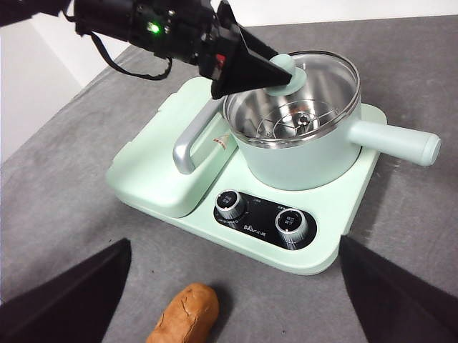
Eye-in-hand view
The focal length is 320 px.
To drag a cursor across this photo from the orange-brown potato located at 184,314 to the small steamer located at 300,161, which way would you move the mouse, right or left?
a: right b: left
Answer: a
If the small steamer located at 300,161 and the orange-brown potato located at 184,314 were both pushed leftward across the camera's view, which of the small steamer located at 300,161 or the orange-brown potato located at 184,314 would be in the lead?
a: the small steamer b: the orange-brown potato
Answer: b
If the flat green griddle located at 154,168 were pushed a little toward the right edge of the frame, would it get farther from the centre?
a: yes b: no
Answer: b
